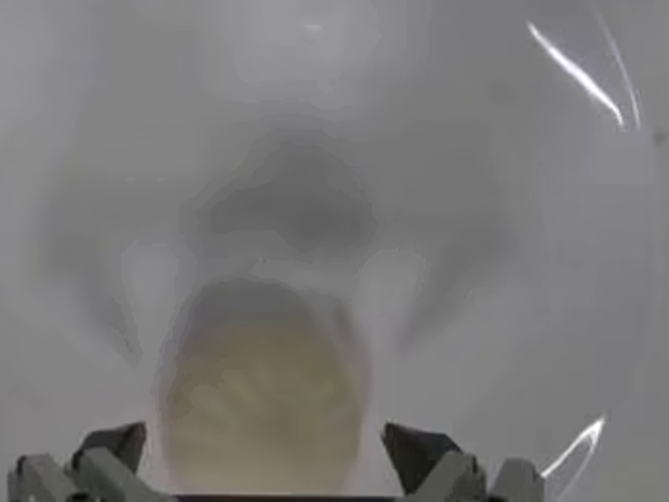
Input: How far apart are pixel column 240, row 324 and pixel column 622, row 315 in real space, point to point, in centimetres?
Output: 16.7 centimetres
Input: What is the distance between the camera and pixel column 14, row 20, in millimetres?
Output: 237 millimetres
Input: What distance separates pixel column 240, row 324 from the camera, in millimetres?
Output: 261 millimetres
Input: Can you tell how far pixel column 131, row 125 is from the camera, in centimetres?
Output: 25.1 centimetres
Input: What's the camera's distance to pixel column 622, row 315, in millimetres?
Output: 295 millimetres
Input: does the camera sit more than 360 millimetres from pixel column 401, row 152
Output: No
